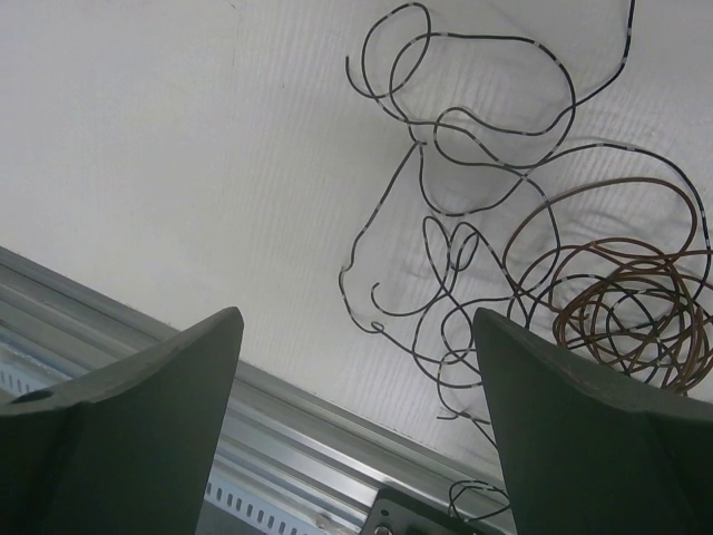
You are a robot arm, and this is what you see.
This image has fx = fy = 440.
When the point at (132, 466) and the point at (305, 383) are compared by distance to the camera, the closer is the point at (132, 466).
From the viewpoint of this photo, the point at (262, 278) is 0.291 m away.
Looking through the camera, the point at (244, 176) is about 0.269 m away.
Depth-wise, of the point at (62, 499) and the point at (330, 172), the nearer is the point at (62, 499).
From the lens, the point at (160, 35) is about 0.254 m away.
